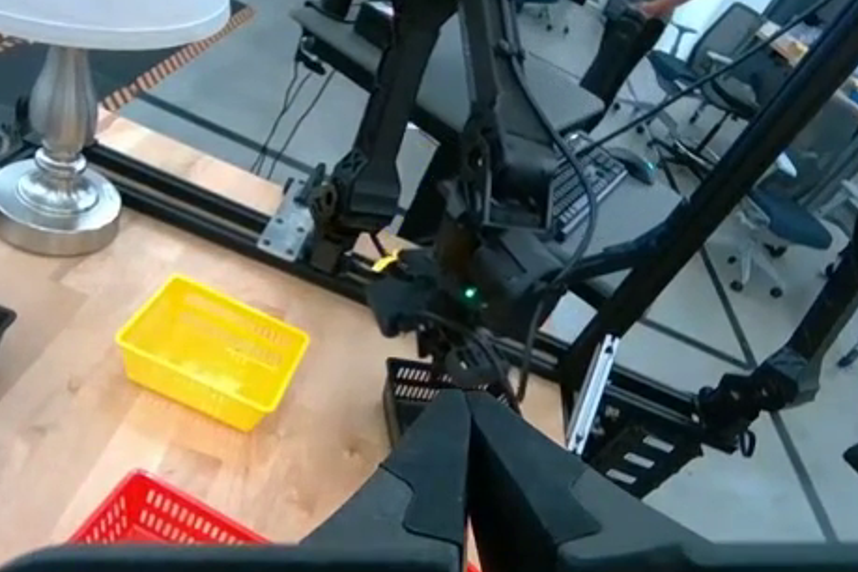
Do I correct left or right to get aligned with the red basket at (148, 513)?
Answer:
left
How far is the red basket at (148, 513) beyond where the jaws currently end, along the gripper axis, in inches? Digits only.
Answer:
11.2
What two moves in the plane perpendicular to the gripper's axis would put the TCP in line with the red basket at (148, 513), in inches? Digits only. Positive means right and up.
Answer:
-8.3, -9.8
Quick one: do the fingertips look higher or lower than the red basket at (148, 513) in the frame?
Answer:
higher
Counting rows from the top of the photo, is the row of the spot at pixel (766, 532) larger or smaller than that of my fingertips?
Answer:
larger
